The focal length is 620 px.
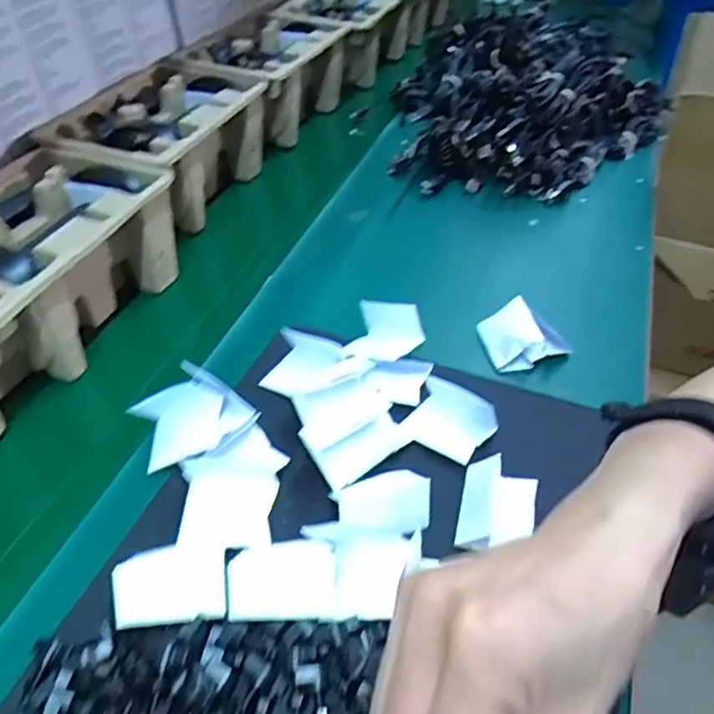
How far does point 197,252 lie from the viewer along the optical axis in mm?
678

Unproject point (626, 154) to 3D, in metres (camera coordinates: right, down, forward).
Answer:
(0.336, -0.252, 0.774)

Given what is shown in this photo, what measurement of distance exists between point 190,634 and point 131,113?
535 mm

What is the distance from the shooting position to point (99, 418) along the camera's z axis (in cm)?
54.4

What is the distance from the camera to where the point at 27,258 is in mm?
468

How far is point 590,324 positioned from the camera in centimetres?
67.0

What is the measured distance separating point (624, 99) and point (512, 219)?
29.8 cm

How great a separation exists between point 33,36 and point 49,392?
34.2 centimetres

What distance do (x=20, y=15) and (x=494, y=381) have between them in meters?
0.54

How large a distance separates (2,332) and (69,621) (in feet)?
0.67

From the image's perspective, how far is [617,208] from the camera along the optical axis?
2.262ft

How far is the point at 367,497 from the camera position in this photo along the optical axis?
1.362 feet

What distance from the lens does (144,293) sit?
603 millimetres

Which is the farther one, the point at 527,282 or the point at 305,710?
the point at 527,282

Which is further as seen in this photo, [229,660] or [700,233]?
[700,233]

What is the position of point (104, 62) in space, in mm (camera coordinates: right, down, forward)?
(-273, -318, 672)

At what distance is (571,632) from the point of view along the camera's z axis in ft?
0.59

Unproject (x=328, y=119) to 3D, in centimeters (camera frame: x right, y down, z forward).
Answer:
(-3.9, -32.8, 85.9)

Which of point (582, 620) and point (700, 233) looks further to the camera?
point (700, 233)

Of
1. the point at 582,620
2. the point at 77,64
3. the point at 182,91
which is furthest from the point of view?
the point at 182,91

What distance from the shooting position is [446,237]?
27.54 inches

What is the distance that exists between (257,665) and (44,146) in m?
0.50

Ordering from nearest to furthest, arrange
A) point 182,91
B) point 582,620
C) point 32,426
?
point 582,620
point 32,426
point 182,91
